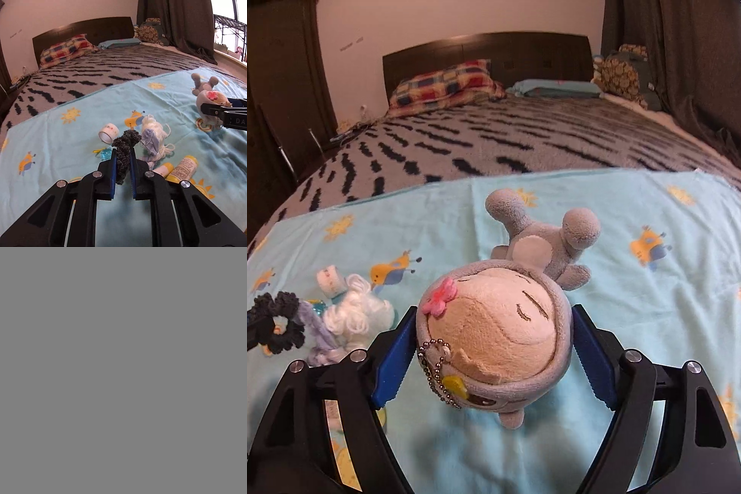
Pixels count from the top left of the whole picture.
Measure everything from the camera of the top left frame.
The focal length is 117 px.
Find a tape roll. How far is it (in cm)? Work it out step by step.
Pixel: (108, 132)
Opposite edges: (102, 141), (115, 125)
Size in the image = √((115 - 102)² + (141 - 125)²) = 21 px
Actual size ≈ 4.0 cm
Depth = focal length × actual size / size in the image = 117 × 4.0 / 21 = 22.3 cm
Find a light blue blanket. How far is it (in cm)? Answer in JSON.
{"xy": [62, 141], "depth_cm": 23.6}
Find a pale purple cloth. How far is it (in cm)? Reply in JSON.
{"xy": [150, 145], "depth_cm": 15.8}
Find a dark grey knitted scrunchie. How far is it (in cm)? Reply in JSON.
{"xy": [125, 150], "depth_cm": 11.0}
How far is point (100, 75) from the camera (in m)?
0.506
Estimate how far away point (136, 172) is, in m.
0.079
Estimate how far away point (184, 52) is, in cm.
95.8
